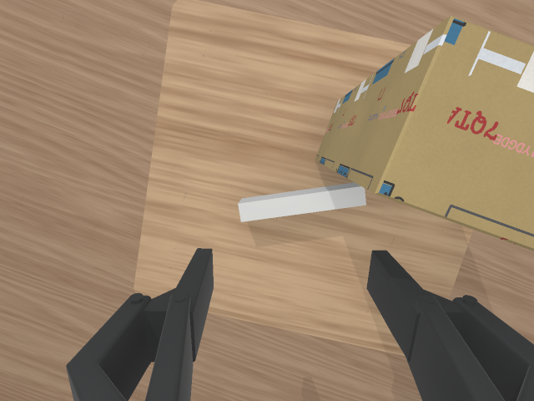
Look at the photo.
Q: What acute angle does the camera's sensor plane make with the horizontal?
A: 11°
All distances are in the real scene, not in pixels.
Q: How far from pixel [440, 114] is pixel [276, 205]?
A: 17.9 cm
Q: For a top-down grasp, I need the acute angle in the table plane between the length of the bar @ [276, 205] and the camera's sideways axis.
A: 9°
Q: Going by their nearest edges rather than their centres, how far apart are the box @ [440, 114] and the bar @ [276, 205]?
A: 0.6 cm
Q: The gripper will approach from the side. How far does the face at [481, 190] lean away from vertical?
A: 90°
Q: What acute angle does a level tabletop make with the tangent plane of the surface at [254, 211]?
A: 0°
